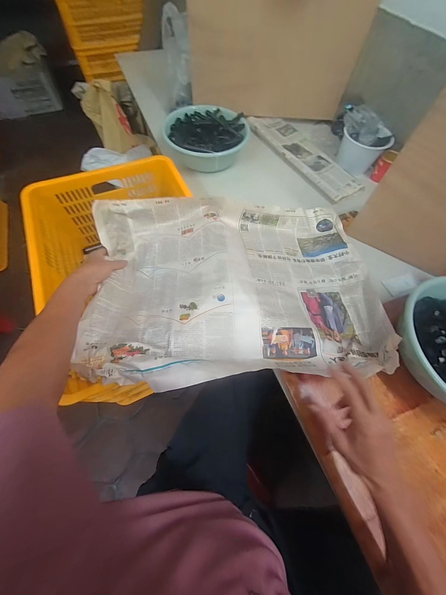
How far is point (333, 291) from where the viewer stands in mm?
587

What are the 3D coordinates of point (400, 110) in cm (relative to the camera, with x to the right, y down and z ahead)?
(58.8, -62.1, 75.1)

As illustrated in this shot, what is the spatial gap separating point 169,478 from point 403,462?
0.456 metres

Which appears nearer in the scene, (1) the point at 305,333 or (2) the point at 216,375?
(2) the point at 216,375

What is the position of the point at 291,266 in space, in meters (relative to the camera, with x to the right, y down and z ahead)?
(0.183, -0.082, 0.605)

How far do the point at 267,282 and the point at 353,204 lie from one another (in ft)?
1.693

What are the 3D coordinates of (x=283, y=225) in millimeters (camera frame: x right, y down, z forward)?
(182, -214, 676)

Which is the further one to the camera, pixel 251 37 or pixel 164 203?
pixel 251 37

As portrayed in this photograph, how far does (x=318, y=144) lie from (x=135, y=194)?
0.757m

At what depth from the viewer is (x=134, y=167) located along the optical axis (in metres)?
0.689

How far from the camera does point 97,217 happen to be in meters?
0.549

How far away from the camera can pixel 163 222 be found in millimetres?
604

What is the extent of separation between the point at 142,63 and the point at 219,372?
5.135 ft

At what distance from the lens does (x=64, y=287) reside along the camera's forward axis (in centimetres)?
41.4

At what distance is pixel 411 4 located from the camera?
66.2 cm

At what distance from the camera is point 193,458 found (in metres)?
0.474

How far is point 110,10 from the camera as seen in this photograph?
1277 mm

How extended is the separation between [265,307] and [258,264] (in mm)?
130

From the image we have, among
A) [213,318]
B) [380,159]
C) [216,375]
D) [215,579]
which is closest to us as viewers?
[215,579]

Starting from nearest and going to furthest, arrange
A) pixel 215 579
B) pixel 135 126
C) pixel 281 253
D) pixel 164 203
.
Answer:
1. pixel 215 579
2. pixel 164 203
3. pixel 281 253
4. pixel 135 126

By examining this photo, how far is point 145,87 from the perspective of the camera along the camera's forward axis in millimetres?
1078

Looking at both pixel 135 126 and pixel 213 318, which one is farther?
pixel 135 126

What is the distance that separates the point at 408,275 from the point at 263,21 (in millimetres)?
977
